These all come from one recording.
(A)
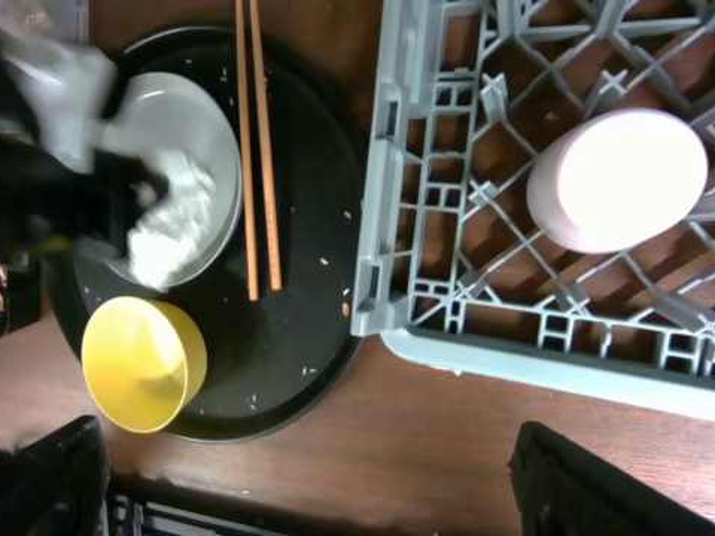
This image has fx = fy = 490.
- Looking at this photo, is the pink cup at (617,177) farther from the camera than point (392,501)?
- No
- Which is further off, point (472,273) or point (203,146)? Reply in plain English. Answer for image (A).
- Point (203,146) is further.
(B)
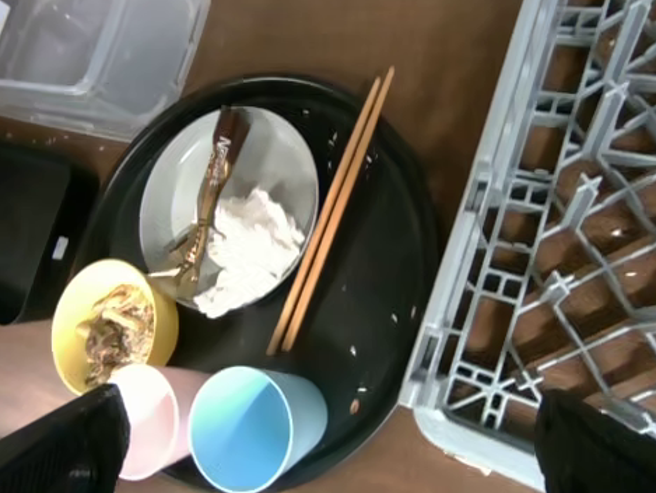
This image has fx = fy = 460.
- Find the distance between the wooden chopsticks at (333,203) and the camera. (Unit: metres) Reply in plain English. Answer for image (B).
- That's 0.369 m.
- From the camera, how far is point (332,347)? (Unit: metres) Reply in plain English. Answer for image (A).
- 0.392 m.
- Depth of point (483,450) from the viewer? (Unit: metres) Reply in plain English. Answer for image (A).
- The depth is 0.365 m.
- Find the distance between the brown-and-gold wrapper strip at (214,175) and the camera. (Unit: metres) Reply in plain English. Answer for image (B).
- That's 0.400 m.
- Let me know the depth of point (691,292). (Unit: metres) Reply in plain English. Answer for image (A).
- 0.312 m from the camera.
